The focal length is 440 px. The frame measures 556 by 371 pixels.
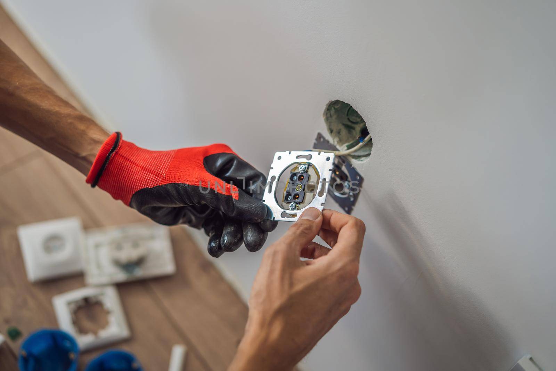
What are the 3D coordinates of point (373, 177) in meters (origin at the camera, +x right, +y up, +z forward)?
(0.13, 0.01, 0.62)

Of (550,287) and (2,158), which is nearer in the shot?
(550,287)

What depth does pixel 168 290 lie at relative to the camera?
125 cm

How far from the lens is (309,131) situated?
69 cm

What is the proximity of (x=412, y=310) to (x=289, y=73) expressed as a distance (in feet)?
1.32

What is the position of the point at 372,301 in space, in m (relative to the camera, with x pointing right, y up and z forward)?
(0.16, -0.20, 0.77)

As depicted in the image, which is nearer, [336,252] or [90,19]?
[336,252]

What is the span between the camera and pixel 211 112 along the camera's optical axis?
892mm

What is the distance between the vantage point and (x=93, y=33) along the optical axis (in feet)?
3.63

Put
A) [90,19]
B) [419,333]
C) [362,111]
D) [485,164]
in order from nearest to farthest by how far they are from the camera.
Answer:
1. [485,164]
2. [362,111]
3. [419,333]
4. [90,19]

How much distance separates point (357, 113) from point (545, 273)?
0.31 meters

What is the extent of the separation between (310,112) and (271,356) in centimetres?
35

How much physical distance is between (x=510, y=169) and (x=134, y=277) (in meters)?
1.05

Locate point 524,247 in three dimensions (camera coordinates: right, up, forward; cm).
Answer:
(26, -6, 46)

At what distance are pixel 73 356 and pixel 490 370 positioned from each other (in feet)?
3.13

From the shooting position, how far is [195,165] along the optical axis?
0.71 m

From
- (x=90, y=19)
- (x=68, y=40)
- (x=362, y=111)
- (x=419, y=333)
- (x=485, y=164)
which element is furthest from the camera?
(x=68, y=40)

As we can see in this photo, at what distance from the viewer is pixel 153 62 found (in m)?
0.96

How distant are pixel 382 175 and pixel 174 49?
0.51m

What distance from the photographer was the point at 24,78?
83cm

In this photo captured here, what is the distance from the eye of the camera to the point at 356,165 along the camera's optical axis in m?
0.64

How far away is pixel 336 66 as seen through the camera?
57 centimetres

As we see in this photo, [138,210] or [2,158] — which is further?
[2,158]
